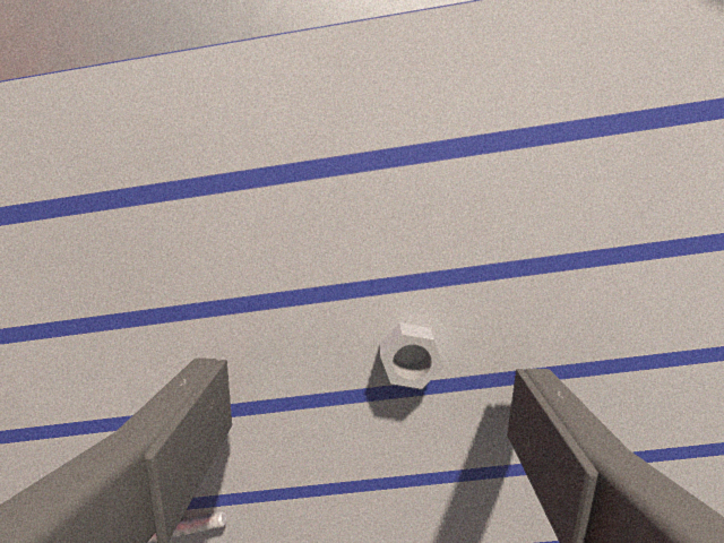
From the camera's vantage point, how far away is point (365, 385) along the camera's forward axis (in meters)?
0.100

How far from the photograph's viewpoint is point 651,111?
8.1 centimetres

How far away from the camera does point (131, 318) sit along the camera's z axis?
96 mm

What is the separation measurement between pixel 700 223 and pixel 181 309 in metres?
0.120

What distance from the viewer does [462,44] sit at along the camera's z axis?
3.06 inches

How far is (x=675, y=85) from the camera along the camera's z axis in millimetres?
79

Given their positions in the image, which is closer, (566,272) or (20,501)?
(20,501)

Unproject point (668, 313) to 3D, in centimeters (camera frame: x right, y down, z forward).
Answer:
(7.2, 1.0, 9.3)

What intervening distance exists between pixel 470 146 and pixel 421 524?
0.338 feet

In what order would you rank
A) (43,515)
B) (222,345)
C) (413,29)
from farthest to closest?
(222,345) > (413,29) > (43,515)

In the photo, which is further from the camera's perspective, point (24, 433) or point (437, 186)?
point (24, 433)

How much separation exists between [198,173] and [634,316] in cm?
10.6

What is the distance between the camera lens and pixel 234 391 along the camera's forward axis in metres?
0.101

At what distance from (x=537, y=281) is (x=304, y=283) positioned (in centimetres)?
5.4

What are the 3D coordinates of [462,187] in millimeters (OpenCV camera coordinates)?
(22, -18, 86)

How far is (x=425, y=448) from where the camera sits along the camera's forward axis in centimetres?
10.5

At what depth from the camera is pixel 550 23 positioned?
76mm

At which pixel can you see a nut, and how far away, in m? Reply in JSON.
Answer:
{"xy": [411, 371], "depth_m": 0.095}
